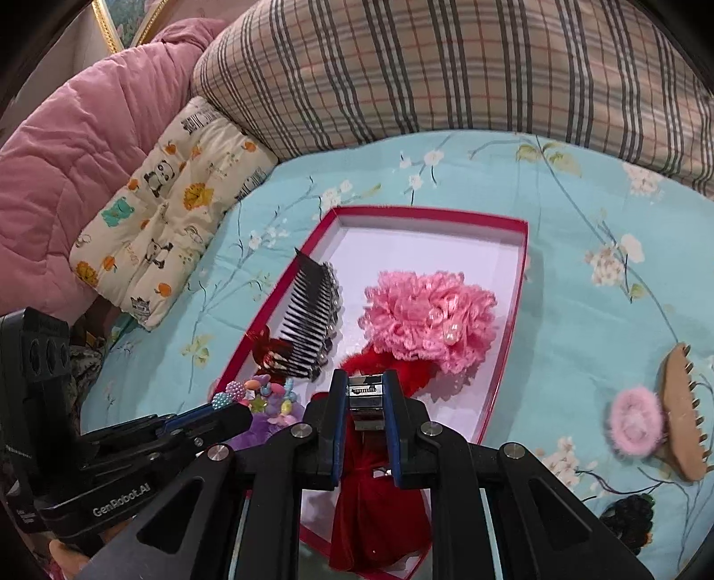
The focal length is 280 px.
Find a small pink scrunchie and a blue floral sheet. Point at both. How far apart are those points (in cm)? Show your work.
Small pink scrunchie: at (437, 319), depth ≈ 16.4 cm
Blue floral sheet: at (563, 379), depth ≈ 15.2 cm
Offset in the image plane ≈ 10.7 cm
Depth offset = 16.4 − 15.2 = 1.2 cm
Total distance = √(offset in the image plane² + depth offset²) = √(10.7² + 1.2²) = 10.8 cm
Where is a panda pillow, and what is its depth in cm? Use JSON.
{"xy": [142, 246], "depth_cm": 36.6}
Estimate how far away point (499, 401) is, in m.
0.163
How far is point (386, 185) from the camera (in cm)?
30.4
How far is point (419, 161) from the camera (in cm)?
29.5
